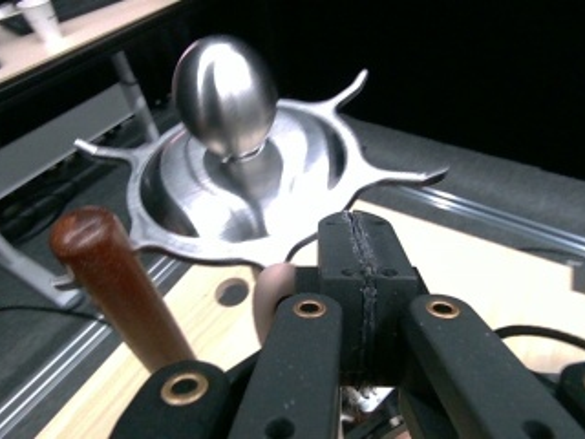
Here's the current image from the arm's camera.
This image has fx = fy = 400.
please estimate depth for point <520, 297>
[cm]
Roughly 51.4 centimetres.

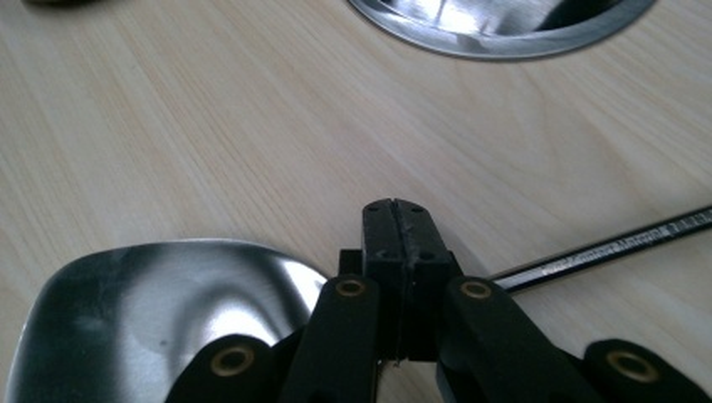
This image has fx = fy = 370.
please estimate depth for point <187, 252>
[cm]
Roughly 9.3 centimetres.

